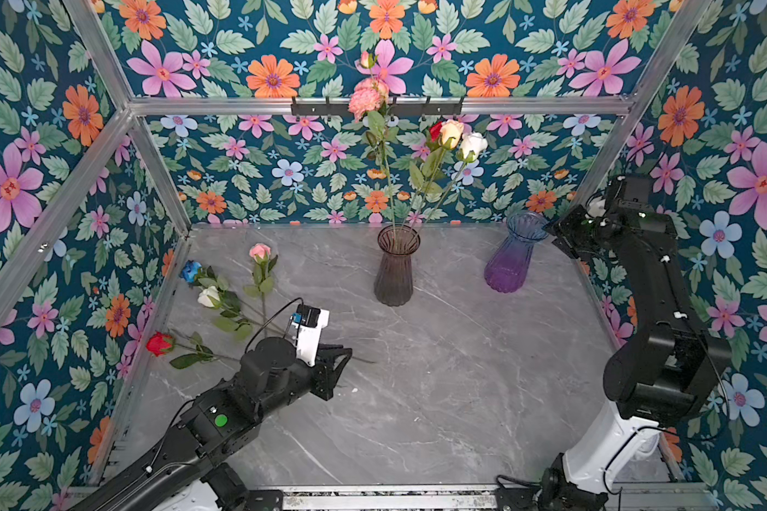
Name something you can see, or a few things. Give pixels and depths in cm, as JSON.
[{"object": "blue rose stem", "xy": [192, 272], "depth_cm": 105.9}, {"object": "small pink rose stem", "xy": [262, 285], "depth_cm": 106.6}]
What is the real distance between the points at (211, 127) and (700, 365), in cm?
103.9
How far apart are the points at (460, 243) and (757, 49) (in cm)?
70.3
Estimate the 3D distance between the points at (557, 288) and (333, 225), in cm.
66.3
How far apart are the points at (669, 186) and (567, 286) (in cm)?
33.7
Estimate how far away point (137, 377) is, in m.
0.975
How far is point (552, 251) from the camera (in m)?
1.172
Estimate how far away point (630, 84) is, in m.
0.924
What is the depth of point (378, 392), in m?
0.904
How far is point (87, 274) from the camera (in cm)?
84.0
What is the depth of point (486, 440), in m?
0.837
